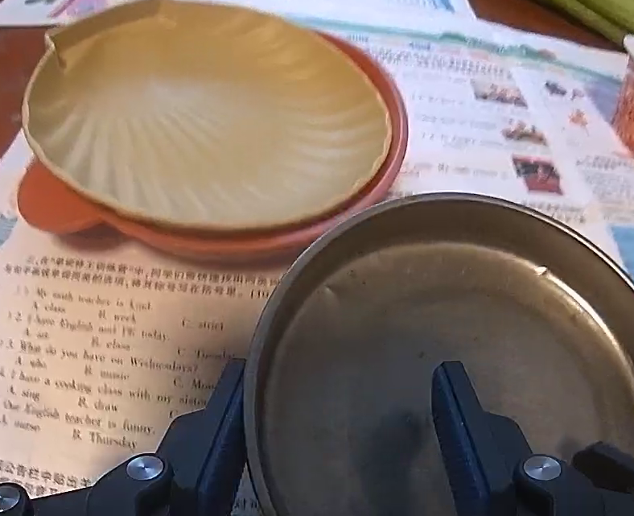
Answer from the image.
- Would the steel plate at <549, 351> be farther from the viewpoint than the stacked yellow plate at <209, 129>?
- no
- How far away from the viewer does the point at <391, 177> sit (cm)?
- Approximately 17.4 centimeters.
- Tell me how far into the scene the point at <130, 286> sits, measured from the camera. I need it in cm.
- I'd say 16.3 centimeters.
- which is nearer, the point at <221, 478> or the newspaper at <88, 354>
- The nearer one is the point at <221, 478>.
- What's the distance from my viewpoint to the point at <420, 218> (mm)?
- The point at <420, 218> sits about 155 millimeters away.
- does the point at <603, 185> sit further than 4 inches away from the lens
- yes
